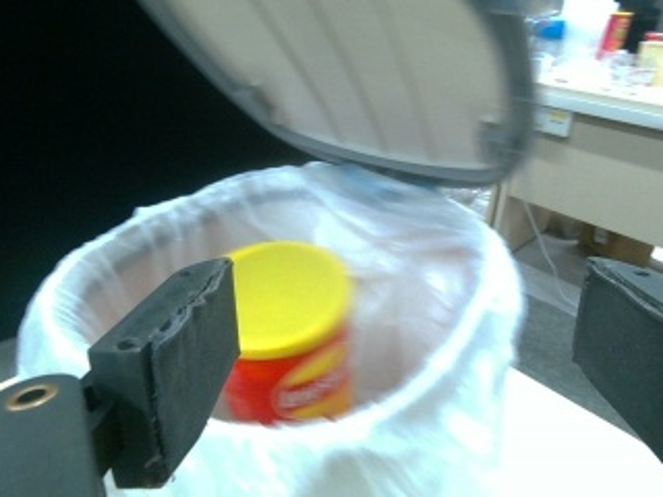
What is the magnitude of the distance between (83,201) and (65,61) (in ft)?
0.893

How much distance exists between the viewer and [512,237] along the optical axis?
5.641 ft

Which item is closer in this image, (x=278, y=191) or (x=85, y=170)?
(x=278, y=191)

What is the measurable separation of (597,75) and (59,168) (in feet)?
4.993

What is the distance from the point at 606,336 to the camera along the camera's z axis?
3.25 inches

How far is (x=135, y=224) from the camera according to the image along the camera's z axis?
0.264 meters

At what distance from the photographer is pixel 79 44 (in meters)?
0.851

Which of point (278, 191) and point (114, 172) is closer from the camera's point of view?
point (278, 191)

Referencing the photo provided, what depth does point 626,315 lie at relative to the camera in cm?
7.7

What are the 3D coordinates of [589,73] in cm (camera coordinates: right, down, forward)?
(83.9, -56.9, 139.6)

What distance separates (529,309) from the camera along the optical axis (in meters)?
1.420

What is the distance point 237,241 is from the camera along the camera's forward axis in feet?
1.031

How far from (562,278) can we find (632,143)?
0.597 metres

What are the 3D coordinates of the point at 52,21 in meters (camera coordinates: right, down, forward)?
(-0.482, -0.395, 0.815)

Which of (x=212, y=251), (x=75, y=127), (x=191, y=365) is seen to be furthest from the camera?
(x=75, y=127)

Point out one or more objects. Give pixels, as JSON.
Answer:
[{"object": "can", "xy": [286, 332]}, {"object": "raised lid", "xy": [361, 71]}]

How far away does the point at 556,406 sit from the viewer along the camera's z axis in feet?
1.400

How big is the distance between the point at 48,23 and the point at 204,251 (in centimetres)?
76.0
